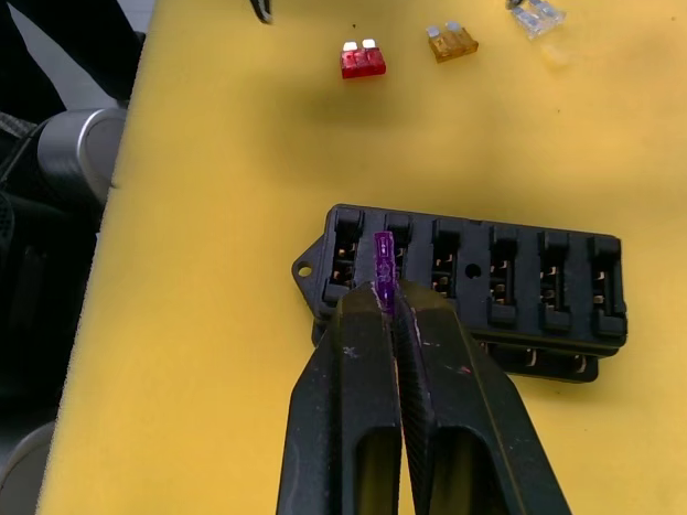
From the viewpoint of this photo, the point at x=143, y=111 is 181 millimeters away.
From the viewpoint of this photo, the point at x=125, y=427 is 137 millimeters away.
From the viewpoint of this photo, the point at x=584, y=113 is 171 millimeters away.
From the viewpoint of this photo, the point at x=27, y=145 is 305 millimeters away.
